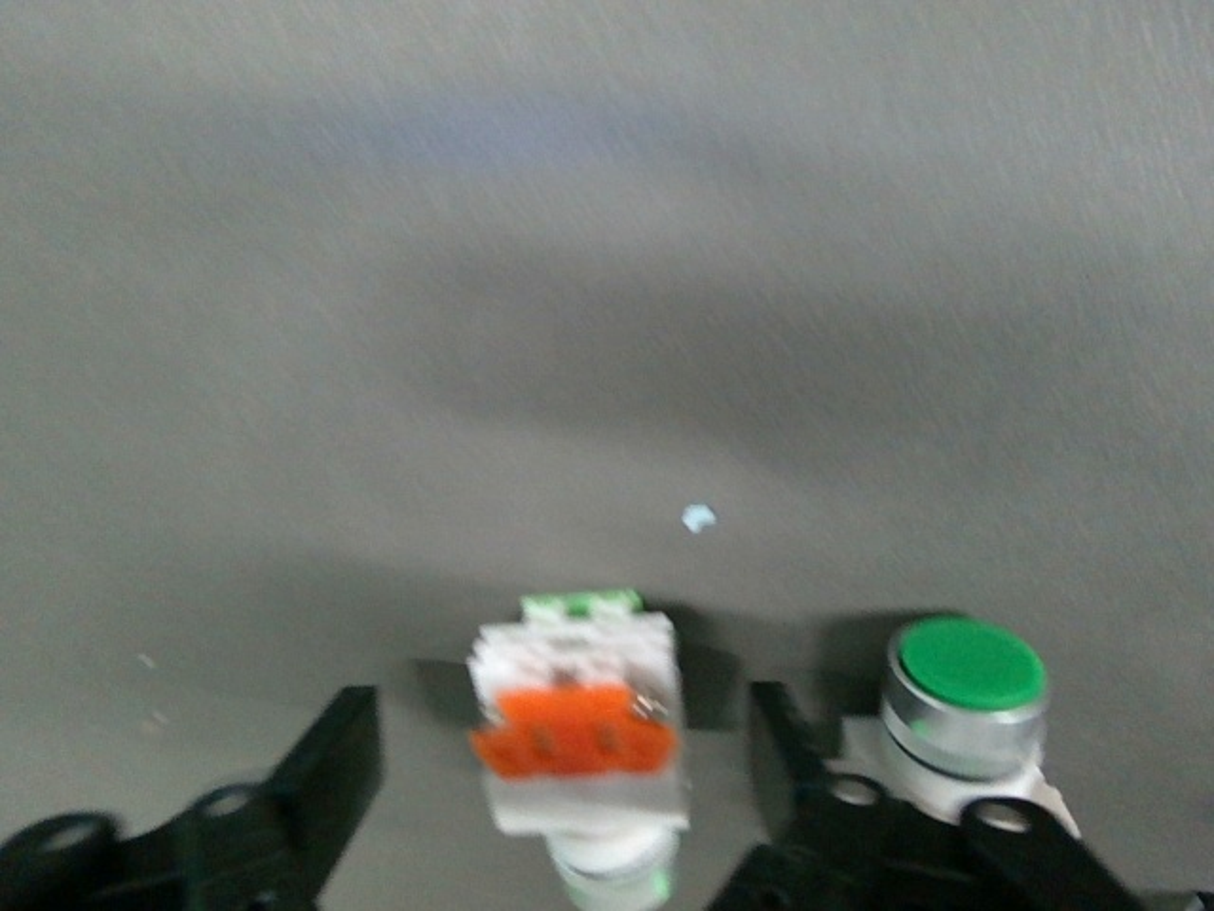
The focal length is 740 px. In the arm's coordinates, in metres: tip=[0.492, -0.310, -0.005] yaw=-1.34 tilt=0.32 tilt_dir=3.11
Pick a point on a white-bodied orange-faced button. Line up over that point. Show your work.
White-bodied orange-faced button: pixel (575, 731)
Spot straight below the gripper: (566, 741)
Error right in the picture ≈ 0.006 m
Error up in the picture ≈ 0.026 m
Picture right, in the arm's axes = (cos(yaw), sin(yaw)) = (cos(-1.34), sin(-1.34)) = (0.229, -0.973)
Picture up, in the arm's axes = (-sin(yaw), cos(yaw)) = (0.973, 0.229)
Move = error right * picture right + error up * picture up = 0.006 * (0.229, -0.973) + 0.026 * (0.973, 0.229) = (0.027, 0.000) m
Goal = tip + move = (0.492, -0.310) + (0.027, 0.000) = (0.519, -0.310) m
Length of the move = sqrt(0.027^2 + 0.000^2) = 0.027 m
Lined up before the move (within 0.02 m)? 0.027 >= 0.02, so no
